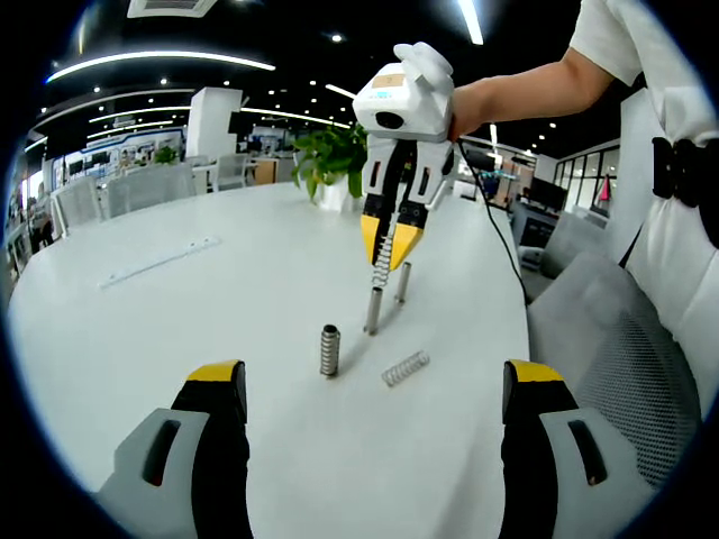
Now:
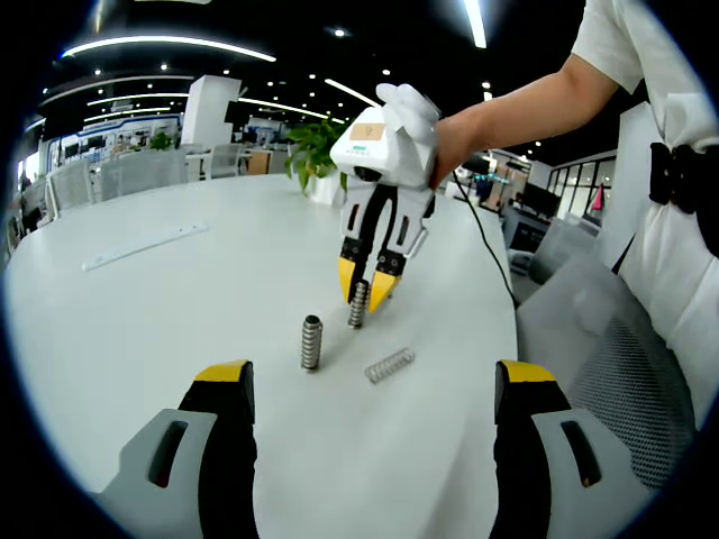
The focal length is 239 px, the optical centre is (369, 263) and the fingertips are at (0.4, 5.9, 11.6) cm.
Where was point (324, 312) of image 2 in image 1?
[341, 323]
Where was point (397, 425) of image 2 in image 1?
[413, 426]
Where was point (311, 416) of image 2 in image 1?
[331, 420]
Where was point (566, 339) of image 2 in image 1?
[577, 336]
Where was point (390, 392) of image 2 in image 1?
[406, 395]
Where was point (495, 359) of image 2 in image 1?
[506, 359]
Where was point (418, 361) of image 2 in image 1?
[433, 363]
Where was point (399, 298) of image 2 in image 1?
[413, 303]
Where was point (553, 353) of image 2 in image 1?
[564, 349]
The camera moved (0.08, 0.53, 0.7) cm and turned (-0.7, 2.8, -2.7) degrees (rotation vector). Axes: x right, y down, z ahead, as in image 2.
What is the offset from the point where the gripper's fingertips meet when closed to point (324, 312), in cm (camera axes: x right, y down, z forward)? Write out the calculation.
In image 1: (341, 323)
Lens distortion: small
Corrected for the turn = (341, 323) rotated by (0.7, -2.8, 2.7) degrees = (326, 319)
Disparity in y = 319 − 312 = 7 px, too small to triangulate
Estimated depth ≈ 27.0 cm
Right of the camera ≈ -5.3 cm
Down from the camera ≈ 5.8 cm
Offset = (right, down, depth) − fingertips = (-5.3, 5.8, 27.0) − (0.4, 5.9, 11.6) = (-5.7, -0.1, 15.4) cm
Between the fingers? no
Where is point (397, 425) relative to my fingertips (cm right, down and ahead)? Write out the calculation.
In image 1: (413, 426)
Lens distortion: too large to triangulate
Estimated depth ≈ 15.7 cm
Right of the camera ≈ 2.2 cm
Down from the camera ≈ 12.9 cm
Offset = (right, down, depth) − fingertips = (2.2, 12.9, 15.7) − (0.4, 5.9, 11.6) = (1.8, 7.0, 4.1) cm
Between the fingers? no
